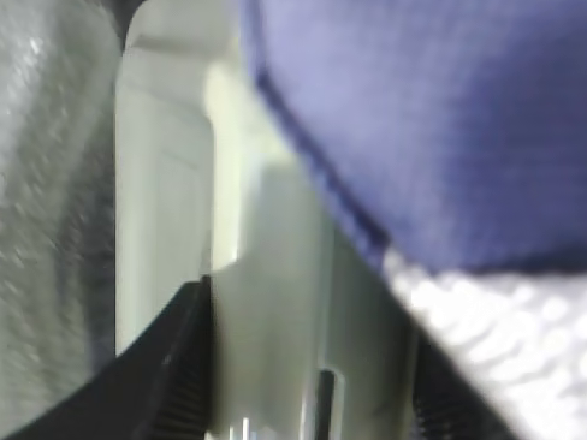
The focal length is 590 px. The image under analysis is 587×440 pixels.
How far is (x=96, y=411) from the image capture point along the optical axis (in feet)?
0.246

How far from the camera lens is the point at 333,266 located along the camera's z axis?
0.303 ft

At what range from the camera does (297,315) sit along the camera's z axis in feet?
0.310

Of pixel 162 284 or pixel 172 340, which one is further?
pixel 162 284

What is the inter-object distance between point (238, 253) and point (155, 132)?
2.02 inches

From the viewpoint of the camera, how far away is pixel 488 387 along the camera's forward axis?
0.244 ft

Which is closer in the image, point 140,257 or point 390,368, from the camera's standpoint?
point 390,368

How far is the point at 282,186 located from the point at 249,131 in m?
0.012

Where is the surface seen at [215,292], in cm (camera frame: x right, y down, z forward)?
(-1.4, 1.3, 10.8)

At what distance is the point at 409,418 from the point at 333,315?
0.086 feet

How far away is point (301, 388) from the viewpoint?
0.318 feet

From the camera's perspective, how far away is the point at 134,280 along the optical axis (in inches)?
6.14

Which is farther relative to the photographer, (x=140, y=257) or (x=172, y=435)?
(x=140, y=257)

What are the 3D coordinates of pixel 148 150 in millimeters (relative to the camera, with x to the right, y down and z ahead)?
(-35, -17, 145)

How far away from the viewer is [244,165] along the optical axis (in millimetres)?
100

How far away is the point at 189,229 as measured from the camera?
12.8 cm

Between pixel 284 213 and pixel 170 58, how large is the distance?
0.050 m

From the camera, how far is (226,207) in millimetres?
104

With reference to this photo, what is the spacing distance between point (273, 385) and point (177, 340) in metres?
0.019

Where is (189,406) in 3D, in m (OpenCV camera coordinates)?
(-0.016, 0.028, 0.093)

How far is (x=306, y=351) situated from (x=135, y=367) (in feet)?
0.085
